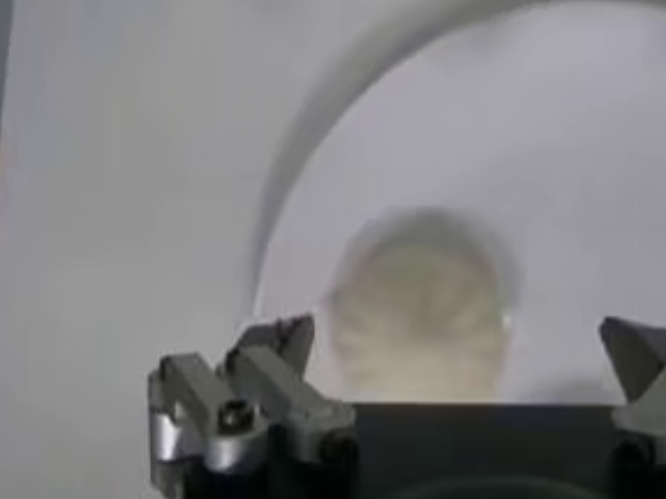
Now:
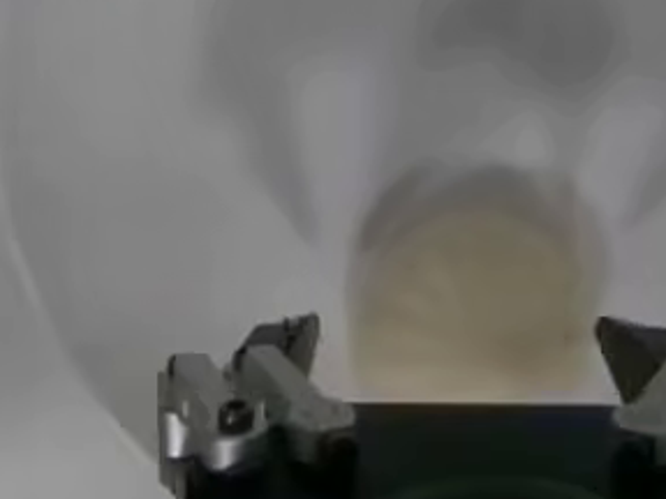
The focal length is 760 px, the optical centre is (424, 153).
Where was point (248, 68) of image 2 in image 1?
[404, 332]
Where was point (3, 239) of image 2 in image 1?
hidden
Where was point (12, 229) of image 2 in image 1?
hidden
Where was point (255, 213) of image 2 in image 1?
hidden
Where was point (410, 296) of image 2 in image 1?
hidden
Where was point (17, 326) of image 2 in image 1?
out of view
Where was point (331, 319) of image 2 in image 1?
out of view
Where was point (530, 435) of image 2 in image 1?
on the gripper
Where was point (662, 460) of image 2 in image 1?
on the gripper
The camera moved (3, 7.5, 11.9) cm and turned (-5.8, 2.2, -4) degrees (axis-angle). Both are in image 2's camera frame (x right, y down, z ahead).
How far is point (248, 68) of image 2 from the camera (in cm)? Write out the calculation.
Match in image 1: (404, 332)
Lens distortion: small
Without the rotation = (404, 332) rotated by (5.8, -2.2, 4) degrees = (366, 250)
Disparity in y = 250 - 68 = 182 px
Pixels from centre = 250 - 153 = 97 px
Depth = (focal length * move down - pixels from centre * move ahead) / disparity = (760 * 7.5 - 97 * 11.9) / 182 = (5700 - 1154.3) / 182 = 4545.7 / 182 = 25.0 cm
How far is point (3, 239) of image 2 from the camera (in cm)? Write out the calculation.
Match in image 1: hidden, so can't triangulate
Depth: about 25.4 cm
